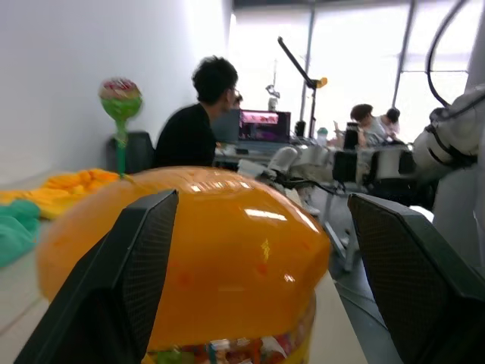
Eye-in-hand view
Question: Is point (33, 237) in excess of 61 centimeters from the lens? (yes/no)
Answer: no

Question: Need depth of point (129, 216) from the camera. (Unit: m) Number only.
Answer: 0.074

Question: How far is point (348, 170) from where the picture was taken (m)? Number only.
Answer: 0.439

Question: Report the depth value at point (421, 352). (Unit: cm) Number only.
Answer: 6.5

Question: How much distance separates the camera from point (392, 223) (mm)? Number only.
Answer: 77

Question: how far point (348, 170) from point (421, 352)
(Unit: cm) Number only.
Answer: 39.6

